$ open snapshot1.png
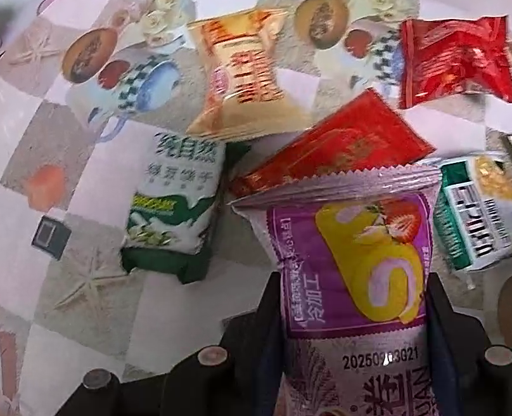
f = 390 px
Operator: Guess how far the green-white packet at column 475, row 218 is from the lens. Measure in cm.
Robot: 18 cm
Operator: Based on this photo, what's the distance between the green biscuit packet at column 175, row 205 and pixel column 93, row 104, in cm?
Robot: 11 cm
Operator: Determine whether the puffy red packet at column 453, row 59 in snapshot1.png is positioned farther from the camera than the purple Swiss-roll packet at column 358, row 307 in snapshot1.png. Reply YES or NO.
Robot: YES
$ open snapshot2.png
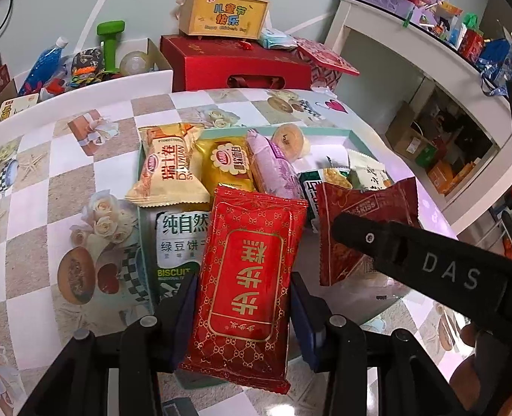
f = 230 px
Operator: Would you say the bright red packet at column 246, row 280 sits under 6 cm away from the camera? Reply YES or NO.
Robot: NO
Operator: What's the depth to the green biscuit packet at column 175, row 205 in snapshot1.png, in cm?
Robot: 19 cm
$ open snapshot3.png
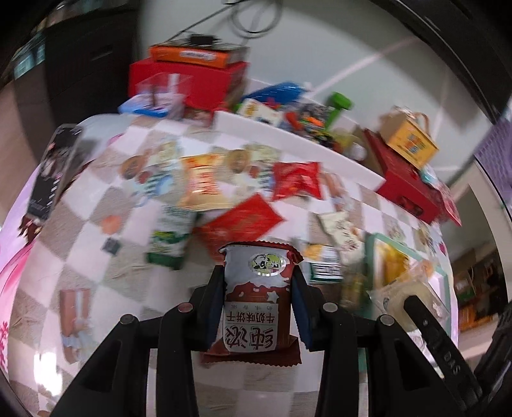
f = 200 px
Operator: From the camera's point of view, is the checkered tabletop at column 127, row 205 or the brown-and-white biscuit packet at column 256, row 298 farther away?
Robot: the checkered tabletop
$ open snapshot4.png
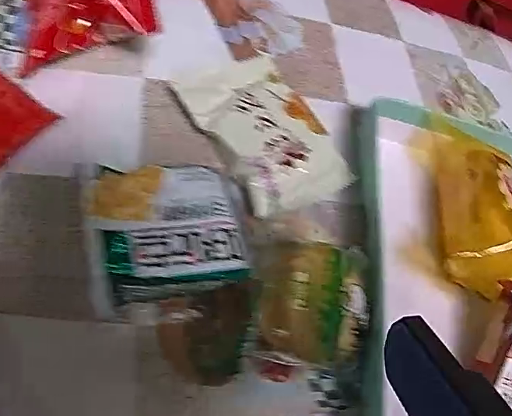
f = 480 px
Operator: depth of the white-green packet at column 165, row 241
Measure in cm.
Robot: 18 cm
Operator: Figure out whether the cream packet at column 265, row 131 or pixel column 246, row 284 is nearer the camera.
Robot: pixel column 246, row 284
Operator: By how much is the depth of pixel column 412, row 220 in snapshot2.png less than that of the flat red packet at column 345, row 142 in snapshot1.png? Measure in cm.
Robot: 10 cm
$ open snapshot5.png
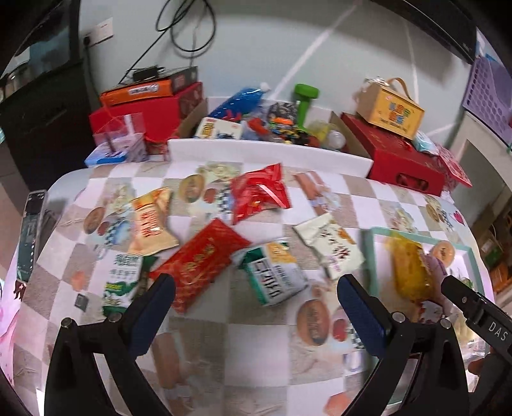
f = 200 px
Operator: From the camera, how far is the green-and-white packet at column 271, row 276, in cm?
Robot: 19 cm
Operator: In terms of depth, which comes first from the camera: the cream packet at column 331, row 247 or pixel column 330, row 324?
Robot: pixel column 330, row 324
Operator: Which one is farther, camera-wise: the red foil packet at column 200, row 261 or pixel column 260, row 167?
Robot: pixel column 260, row 167
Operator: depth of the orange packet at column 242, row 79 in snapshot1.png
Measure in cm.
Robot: 20 cm
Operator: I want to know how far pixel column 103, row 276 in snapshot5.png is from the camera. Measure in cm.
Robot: 19 cm
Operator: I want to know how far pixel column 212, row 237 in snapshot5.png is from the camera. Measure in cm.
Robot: 23 cm
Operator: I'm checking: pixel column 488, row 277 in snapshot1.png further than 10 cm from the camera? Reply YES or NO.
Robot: YES
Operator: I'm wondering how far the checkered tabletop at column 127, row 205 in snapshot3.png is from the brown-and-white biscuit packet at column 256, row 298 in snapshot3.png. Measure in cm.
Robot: 22 cm
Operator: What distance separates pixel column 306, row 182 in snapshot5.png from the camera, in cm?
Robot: 31 cm
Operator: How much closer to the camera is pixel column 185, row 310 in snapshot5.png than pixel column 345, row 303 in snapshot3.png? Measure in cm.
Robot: 3 cm
